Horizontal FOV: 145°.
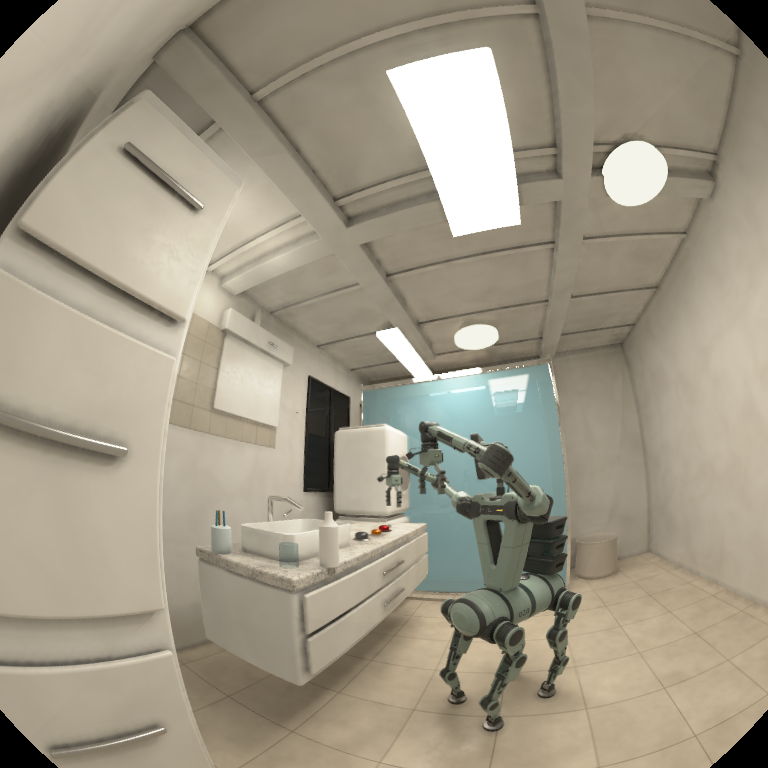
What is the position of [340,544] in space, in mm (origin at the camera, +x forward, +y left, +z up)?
(1304, 208, -768)

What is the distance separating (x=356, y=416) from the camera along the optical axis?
376.5cm

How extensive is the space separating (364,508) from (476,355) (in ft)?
6.971

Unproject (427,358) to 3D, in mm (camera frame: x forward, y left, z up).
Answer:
(3327, -481, 282)

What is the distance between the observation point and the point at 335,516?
9.694 ft

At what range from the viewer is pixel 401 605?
225.2cm

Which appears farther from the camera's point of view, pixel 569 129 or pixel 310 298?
pixel 310 298

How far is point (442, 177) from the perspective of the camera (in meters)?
1.181

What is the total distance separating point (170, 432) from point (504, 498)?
1780 mm

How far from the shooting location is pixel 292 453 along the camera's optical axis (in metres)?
2.521

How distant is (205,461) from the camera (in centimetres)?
167.4

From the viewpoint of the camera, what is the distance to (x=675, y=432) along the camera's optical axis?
6.153ft

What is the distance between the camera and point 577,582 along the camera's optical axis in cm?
208.0

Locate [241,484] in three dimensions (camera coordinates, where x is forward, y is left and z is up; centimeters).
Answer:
(192.0, 101.6, -71.7)

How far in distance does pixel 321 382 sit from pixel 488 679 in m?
2.889

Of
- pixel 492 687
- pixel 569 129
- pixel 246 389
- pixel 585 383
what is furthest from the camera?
pixel 585 383

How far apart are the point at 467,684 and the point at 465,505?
1.064m

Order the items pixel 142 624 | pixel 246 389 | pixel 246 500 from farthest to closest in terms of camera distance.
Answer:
pixel 246 389 > pixel 246 500 > pixel 142 624

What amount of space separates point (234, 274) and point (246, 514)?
1735mm

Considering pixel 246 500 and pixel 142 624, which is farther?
pixel 246 500

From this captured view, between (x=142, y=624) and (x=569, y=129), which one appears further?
(x=569, y=129)

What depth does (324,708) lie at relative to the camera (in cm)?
81.5

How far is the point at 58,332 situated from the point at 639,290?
344.4 cm
